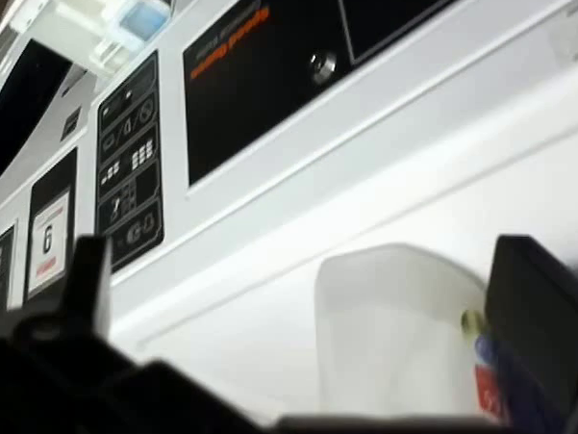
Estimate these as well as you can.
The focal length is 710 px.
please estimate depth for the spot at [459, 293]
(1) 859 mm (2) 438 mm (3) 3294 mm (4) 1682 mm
(2)
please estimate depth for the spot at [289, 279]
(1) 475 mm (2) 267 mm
(1)
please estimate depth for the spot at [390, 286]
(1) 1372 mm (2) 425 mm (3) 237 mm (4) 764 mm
(2)
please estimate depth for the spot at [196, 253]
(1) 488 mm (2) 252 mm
(1)
